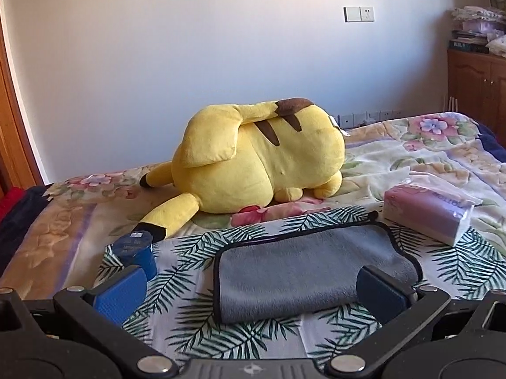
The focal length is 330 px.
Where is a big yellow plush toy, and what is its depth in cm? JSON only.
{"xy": [239, 157], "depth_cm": 65.9}
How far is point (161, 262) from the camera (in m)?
0.54
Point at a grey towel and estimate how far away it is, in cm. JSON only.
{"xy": [295, 273], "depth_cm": 46.6}
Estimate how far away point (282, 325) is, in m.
0.39
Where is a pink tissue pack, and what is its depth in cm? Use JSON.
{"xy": [427, 204], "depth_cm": 49.1}
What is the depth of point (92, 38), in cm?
138.3
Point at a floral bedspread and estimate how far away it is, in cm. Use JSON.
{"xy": [90, 210], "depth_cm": 73.1}
